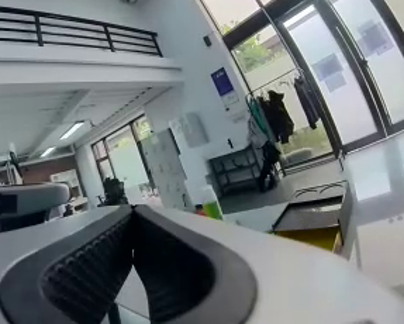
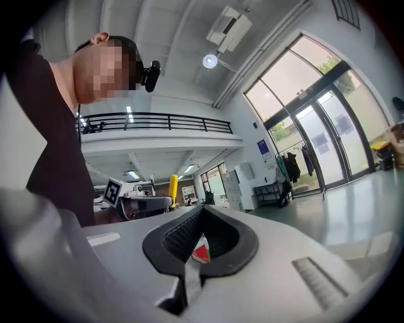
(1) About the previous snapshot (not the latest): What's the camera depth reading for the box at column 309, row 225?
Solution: 0.64 metres
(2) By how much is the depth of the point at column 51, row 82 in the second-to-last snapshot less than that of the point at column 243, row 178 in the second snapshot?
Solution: 1.25 metres
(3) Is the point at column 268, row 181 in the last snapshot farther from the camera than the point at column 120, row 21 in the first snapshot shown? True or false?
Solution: false
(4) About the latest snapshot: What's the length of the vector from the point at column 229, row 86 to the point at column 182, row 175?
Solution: 5.27 metres
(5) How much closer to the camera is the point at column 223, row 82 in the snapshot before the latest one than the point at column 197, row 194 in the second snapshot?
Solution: 2.16 metres
